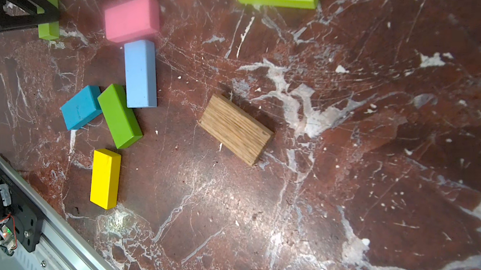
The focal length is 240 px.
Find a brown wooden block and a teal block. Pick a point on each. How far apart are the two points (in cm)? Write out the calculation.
Brown wooden block: pixel (236, 128), depth ~ 20.1 cm
Teal block: pixel (80, 108), depth ~ 28.9 cm
Gap in the image plane ~ 17.7 cm
Depth gap = 28.9 - 20.1 = 8.8 cm
Total distance = sqrt(gap in the image plane**2 + depth gap**2) = sqrt(17.7**2 + 8.8**2) = 19.8 cm
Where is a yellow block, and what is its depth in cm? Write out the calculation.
Location: (106, 178)
Edge pixels: (103, 208), (108, 149)
Size in pixels = sqrt((108 - 103)**2 + (208 - 149)**2) = 59 px
True size ~ 6.5 cm
Distance = focal length * true size / size in pixels = 240 * 6.5 / 59 = 26.4 cm
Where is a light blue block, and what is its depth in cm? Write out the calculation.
Location: (139, 74)
Edge pixels: (125, 74), (155, 73)
Size in pixels = sqrt((155 - 125)**2 + (74 - 73)**2) = 30 px
True size ~ 3.2 cm
Distance = focal length * true size / size in pixels = 240 * 3.2 / 30 = 25.6 cm
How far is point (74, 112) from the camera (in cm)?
29.5
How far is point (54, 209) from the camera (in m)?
0.358
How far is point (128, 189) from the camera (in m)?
0.285
